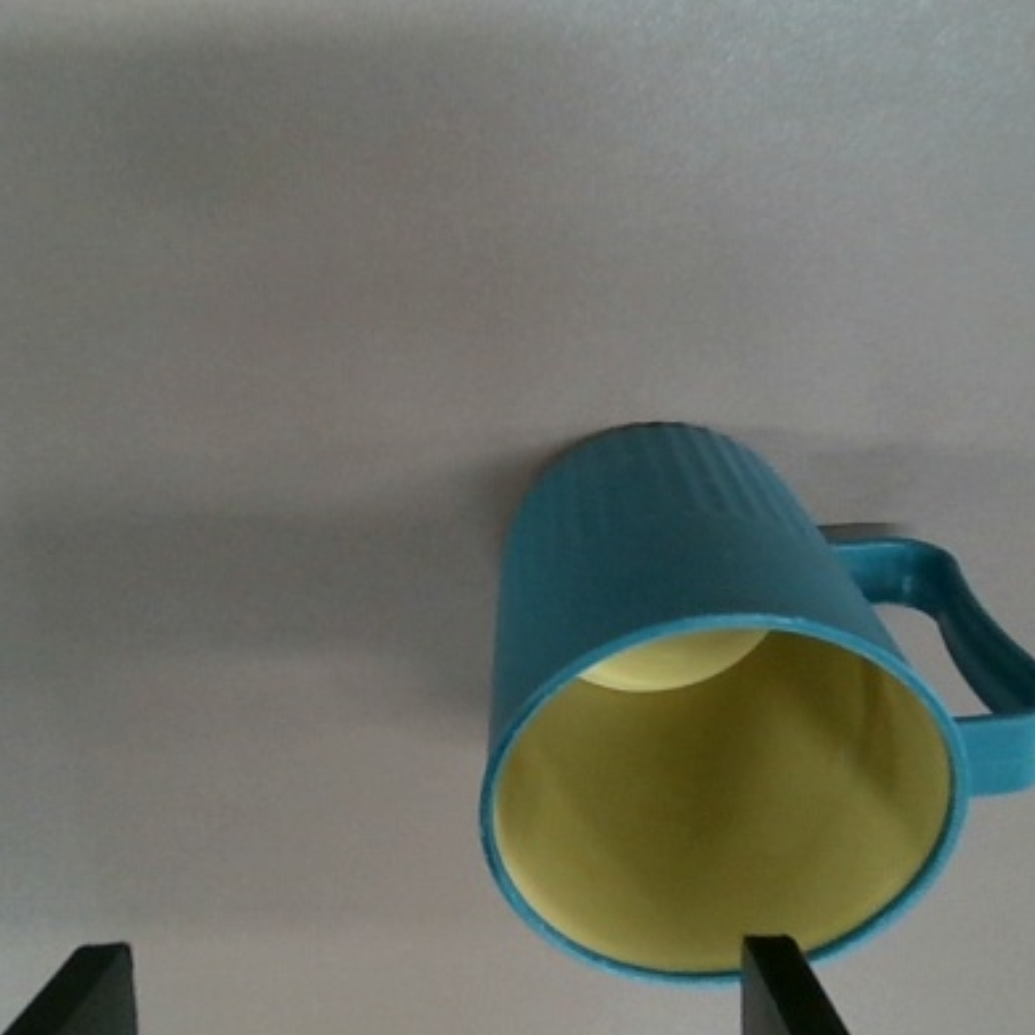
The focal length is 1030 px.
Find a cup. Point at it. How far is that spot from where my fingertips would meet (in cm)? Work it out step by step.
Where the fingertips would meet: pixel (440, 956), depth ≈ 16.4 cm
Cup: pixel (723, 765), depth ≈ 24.2 cm
Forward = object depth - fingertip depth = 24.2 - 16.4 = 7.8 cm
Right of the fingertips ≈ 6.1 cm
Down from the fingertips ≈ -1.7 cm
Straight-line distance = √(forward² + right² + down²) = √(7.8² + 6.1² + (-1.7)²) = 10.0 cm
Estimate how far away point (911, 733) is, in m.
0.187
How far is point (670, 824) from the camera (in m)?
0.233
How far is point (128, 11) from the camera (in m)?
0.198
